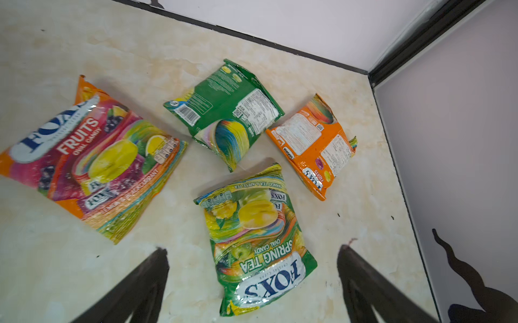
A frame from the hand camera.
Work out how much the end effector should move sideways and vertically to point at the green packet at [227, 110]. 4.1 centimeters left; 2.1 centimeters up
Tell me the distance from the camera to the green packet at [227, 110]. Roughly 27.8 centimeters
By how much should the gripper move forward to bring its tips level with the Spring Tea packet at [310, 138]? Roughly 22.1 centimeters
gripper to the Spring Tea packet at [310, 138]: go left or go right? Right
